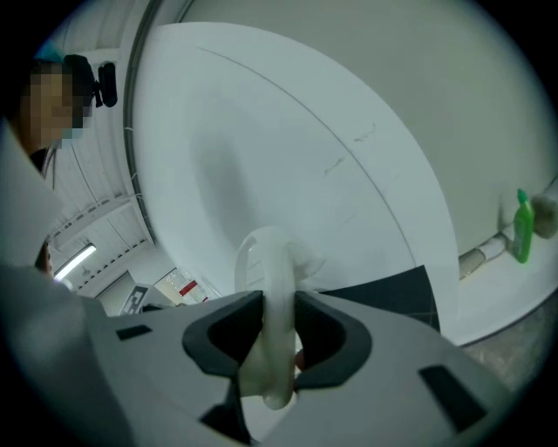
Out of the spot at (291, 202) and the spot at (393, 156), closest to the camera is the spot at (393, 156).
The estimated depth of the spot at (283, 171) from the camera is 25.3 cm.
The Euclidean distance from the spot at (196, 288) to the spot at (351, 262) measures 132.4 cm.
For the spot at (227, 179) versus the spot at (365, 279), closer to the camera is the spot at (365, 279).
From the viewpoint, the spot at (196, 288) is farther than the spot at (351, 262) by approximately 77.7 cm.
